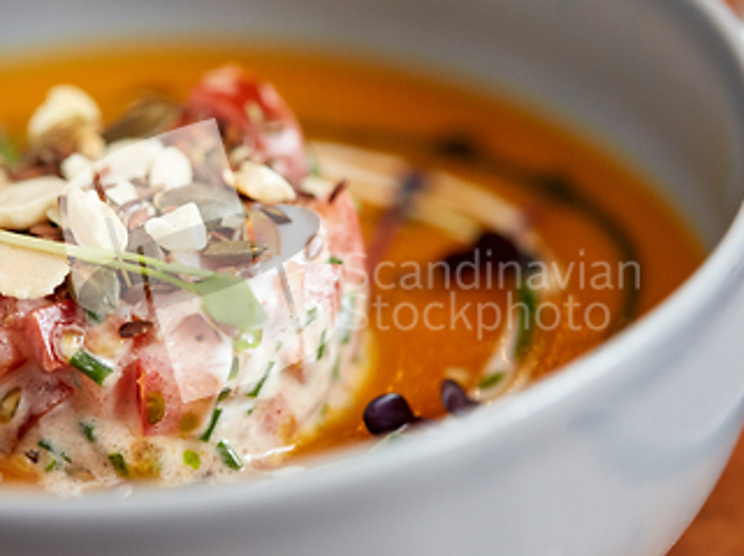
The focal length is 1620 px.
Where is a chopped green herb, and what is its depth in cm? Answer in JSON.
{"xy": [524, 320], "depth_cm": 24.9}
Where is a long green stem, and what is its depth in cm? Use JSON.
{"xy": [3, 235], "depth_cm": 22.4}
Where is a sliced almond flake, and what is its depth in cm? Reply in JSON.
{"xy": [19, 269], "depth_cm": 22.3}
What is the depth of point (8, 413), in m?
0.23
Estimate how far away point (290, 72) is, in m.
0.30
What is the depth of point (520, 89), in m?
0.29
